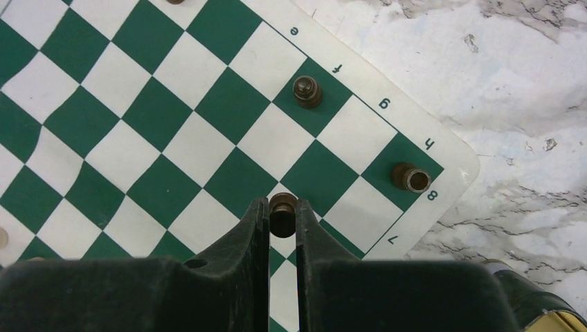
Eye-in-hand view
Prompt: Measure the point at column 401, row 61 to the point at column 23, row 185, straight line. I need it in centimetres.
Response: About 27.5 cm apart.

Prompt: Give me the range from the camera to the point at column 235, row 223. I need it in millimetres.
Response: Approximately 203 mm.

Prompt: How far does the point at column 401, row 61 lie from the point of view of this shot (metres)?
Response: I'd estimate 0.187 m.

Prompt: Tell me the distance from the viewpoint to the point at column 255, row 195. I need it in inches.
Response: 7.9 in.

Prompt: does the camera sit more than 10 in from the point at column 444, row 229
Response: No

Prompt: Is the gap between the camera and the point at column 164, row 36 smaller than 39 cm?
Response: Yes

